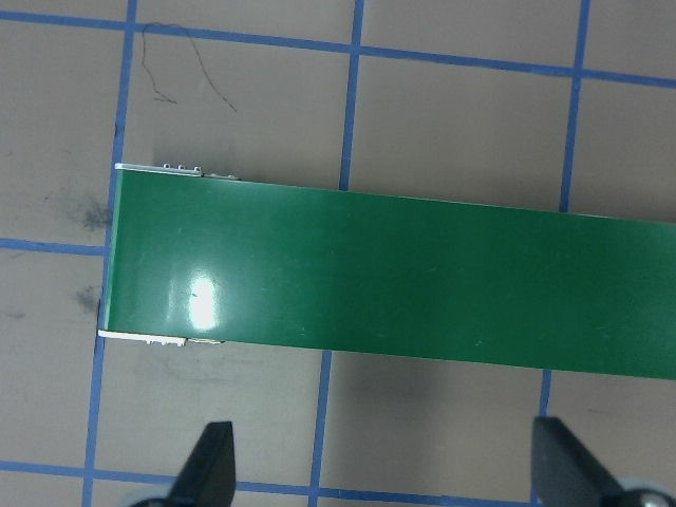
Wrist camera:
The camera is separated from the point at (x=641, y=165) by 54.1cm.
Behind the point at (x=652, y=339), at a greater camera distance, sits the point at (x=615, y=25), by 7.3cm.
From the look of it, the point at (x=493, y=30) is 53.5cm from the camera.
In this image, the depth of the point at (x=53, y=431) is roughly 52.0cm.
